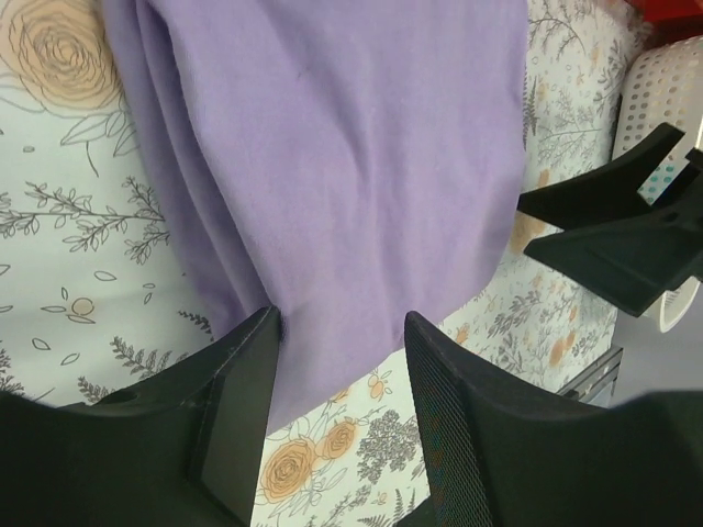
The left/right gap between the gripper fingers and the lilac cloth near (333, 153) measures 0.4 centimetres to the left.
I need to move sideways to line up with the flowered cover near (101, 312), and the move is 9.6 centimetres to the left.
The along-axis distance from the fingertips to the flowered cover near (101, 312) works out to 1.4 centimetres.
